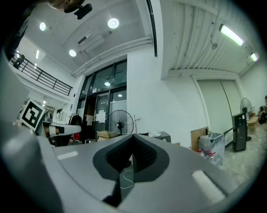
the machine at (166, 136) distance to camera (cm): 78.5
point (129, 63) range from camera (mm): 2464
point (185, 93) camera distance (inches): 59.9
